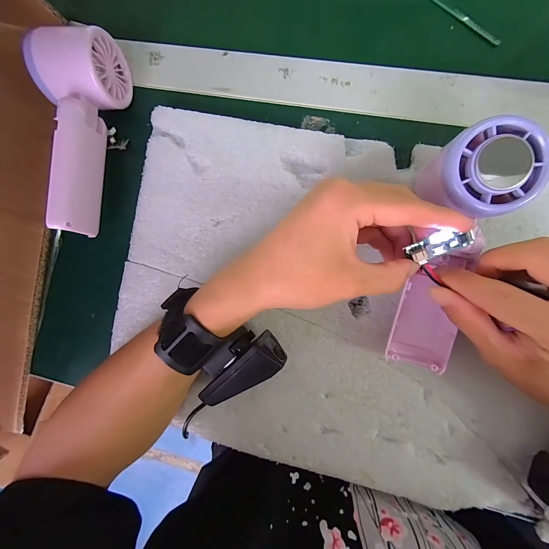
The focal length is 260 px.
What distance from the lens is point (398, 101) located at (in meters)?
0.219

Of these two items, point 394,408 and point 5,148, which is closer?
point 394,408

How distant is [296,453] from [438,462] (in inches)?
4.40

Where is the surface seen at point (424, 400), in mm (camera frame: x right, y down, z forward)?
(121, 102, 209)

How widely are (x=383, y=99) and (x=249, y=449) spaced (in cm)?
32.3

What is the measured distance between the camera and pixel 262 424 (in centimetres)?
22.7

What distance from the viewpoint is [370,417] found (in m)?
0.214

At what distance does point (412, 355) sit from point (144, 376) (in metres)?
0.197

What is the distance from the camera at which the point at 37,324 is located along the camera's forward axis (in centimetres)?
26.3

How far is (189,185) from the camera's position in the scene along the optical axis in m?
0.231

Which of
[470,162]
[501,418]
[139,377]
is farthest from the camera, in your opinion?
[501,418]

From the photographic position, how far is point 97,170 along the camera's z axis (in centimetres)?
23.0

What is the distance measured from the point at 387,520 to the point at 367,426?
0.204ft

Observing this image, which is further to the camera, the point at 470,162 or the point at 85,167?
the point at 85,167

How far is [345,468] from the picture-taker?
0.216 metres

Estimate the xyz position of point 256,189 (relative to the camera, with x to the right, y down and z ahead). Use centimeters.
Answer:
(-1.6, -7.4, 22.4)

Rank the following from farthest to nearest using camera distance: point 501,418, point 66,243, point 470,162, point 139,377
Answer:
1. point 66,243
2. point 501,418
3. point 139,377
4. point 470,162

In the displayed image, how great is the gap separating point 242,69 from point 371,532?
0.390 metres

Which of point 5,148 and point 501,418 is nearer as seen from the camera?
point 501,418

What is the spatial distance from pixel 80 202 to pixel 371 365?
0.276 metres

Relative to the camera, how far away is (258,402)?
227mm

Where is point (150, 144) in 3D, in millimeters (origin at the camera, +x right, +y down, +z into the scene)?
(-111, -117, 233)

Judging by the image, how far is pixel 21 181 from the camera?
0.278 meters
